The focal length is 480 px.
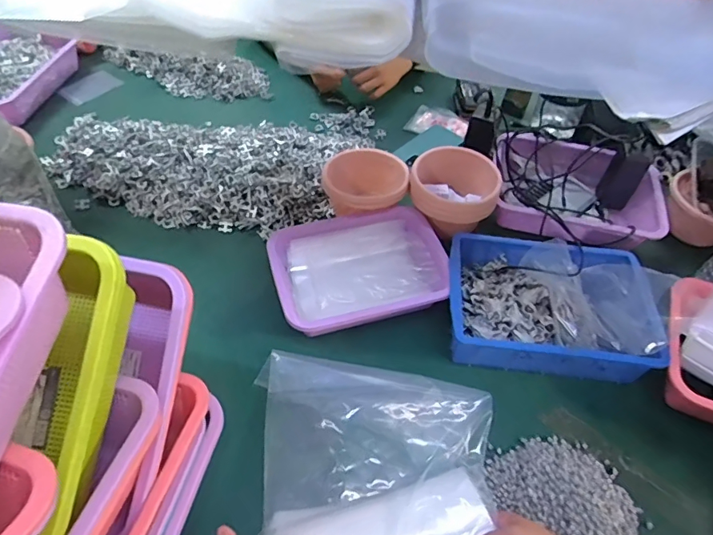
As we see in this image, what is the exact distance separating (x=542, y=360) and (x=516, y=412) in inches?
3.24

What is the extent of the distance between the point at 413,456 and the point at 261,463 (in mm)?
197

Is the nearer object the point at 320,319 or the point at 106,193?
the point at 320,319

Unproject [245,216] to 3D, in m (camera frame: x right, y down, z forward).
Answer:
(-0.201, -0.092, 0.866)

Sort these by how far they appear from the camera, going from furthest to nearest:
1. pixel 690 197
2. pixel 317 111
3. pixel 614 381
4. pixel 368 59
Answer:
1. pixel 317 111
2. pixel 690 197
3. pixel 614 381
4. pixel 368 59

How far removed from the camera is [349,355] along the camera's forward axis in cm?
71.2

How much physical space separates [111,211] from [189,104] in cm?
36.4

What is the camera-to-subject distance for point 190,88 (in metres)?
1.106

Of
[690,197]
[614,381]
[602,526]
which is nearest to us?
[602,526]

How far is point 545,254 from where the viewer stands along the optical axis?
2.422 feet

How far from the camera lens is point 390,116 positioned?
1107mm

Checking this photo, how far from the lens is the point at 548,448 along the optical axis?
638 millimetres

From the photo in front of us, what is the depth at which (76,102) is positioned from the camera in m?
1.061

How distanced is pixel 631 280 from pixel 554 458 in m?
0.307

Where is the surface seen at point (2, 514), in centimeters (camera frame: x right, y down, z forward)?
(-22.8, 15.9, 31.0)

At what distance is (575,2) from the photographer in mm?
340

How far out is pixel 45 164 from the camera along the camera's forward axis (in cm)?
93.2

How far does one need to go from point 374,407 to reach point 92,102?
930 mm

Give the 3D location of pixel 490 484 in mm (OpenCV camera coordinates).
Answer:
(168, 272, 602)

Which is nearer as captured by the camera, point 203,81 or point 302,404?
point 302,404

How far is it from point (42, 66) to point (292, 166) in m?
0.627

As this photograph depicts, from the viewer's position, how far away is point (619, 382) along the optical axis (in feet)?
2.312

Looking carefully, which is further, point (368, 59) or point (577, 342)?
point (577, 342)
